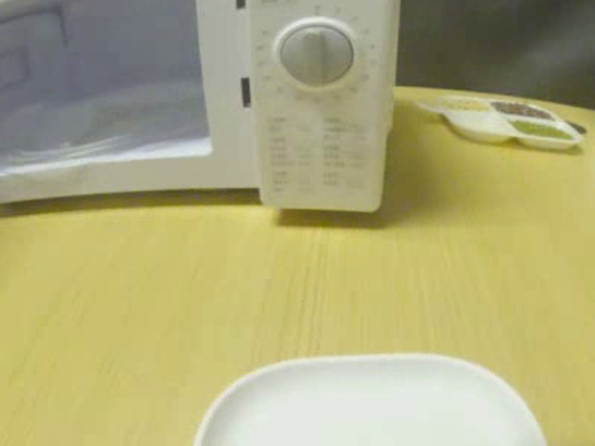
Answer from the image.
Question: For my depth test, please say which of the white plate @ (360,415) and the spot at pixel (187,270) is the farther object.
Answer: spot at pixel (187,270)

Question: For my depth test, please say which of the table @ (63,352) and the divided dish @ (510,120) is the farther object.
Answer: divided dish

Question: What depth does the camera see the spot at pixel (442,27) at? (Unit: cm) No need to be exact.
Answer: 62

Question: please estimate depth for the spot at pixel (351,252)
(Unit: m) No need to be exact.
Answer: 0.30

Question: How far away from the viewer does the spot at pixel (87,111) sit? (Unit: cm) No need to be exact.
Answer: 47

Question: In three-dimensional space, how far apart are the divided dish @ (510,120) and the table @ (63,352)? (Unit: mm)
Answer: 514

